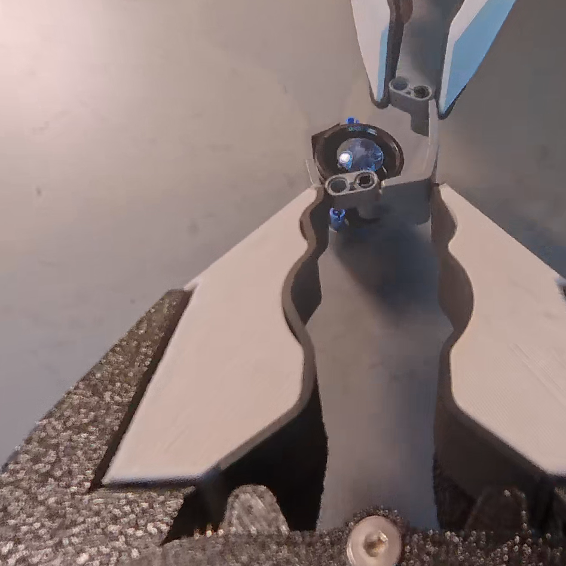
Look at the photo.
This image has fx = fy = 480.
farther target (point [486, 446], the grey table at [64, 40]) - the grey table at [64, 40]
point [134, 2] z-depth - 213 mm
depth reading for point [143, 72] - 205 mm
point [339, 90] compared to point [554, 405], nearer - point [554, 405]
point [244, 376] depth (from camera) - 81 mm
